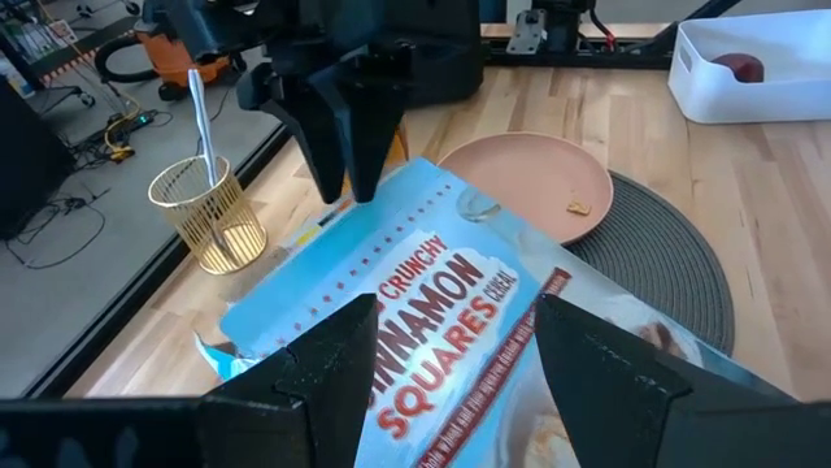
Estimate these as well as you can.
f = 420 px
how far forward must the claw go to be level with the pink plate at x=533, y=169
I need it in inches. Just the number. 16.2
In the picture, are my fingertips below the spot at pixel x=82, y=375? no
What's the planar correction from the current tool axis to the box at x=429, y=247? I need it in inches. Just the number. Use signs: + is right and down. [-0.2, 1.7]
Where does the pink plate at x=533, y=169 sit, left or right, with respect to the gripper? right
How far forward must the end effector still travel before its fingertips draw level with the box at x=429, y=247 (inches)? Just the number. 6.1
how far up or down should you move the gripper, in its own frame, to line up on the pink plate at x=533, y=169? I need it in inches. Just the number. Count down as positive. 1.6
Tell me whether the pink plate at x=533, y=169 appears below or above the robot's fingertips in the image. above
